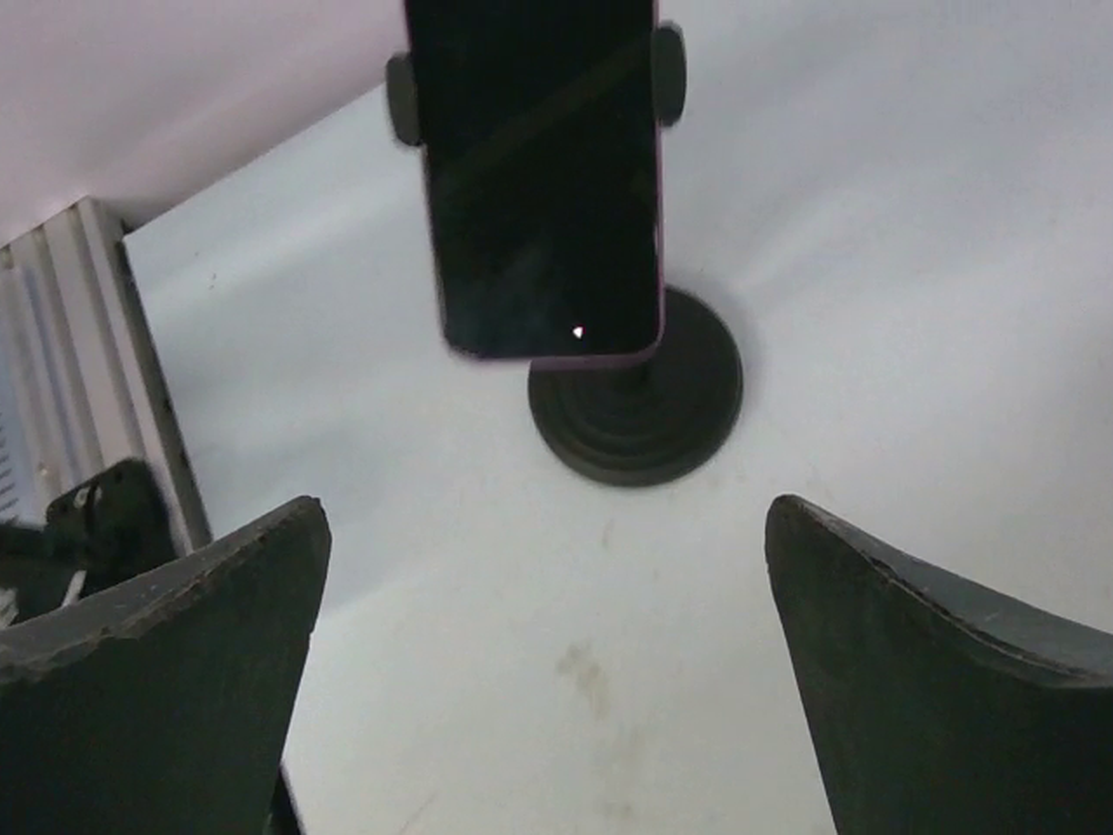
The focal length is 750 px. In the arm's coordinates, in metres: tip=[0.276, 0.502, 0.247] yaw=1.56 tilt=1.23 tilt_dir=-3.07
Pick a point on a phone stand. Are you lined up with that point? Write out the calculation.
Phone stand: at (635, 421)
Spot straight below the gripper: (662, 608)
Offset right in the image ≈ -0.007 m
Offset up in the image ≈ 0.091 m
Image right, in the arm's axes = (cos(yaw), sin(yaw)) = (cos(1.56), sin(1.56)) = (0.011, 1.000)
Image up, in the arm's axes = (-sin(yaw), cos(yaw)) = (-1.000, 0.011)
Move = offset right * image right + offset up * image up = -0.007 * (0.011, 1.000) + 0.091 * (-1.000, 0.011) = (-0.091, -0.006) m
New position = tip + move = (0.276, 0.502) + (-0.091, -0.006) = (0.185, 0.496) m
Distance to move = sqrt((-0.091)^2 + (-0.006)^2) = 0.091 m
Lined up (within 0.02 m)? 0.091 >= 0.02, so no
